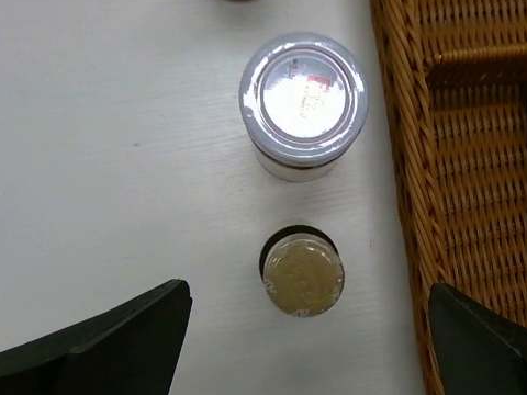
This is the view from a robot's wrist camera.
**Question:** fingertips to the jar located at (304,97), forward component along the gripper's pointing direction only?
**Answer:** 3.9 inches

